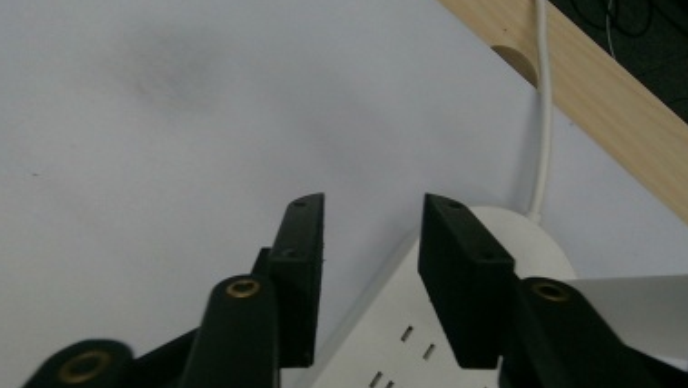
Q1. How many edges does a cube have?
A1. Twelve edges

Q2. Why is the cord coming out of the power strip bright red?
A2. The cord coming out of the power strip is white, not red.

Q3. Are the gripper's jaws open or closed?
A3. The gripper is open, with a gap between its jaws.

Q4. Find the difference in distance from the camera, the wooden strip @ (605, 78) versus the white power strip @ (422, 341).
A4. Taking the white power strip @ (422, 341) as the reference, the wooden strip @ (605, 78) is farther away by 4.4 in.

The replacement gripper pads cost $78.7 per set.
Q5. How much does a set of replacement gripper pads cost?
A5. A set of replacement gripper pads costs $78.7.

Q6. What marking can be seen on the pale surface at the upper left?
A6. A faint dark smudge

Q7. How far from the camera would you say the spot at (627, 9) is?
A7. Relative to the camera, the spot at (627, 9) sits at a depth of 44.3 in.

